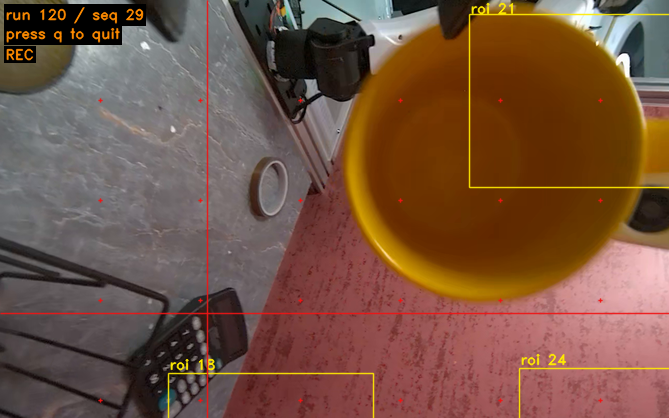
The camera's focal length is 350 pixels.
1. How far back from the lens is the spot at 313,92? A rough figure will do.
656 millimeters.
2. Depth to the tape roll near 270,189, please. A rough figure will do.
574 millimeters.
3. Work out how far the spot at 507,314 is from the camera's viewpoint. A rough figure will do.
582 millimeters.
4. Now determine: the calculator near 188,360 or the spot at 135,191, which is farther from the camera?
The calculator near 188,360.
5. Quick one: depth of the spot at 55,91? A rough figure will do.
270 millimeters.
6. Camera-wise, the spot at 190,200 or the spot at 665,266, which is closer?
The spot at 190,200.
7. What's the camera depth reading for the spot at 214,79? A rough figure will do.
428 millimeters.
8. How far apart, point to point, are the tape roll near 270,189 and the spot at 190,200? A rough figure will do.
170 millimeters.
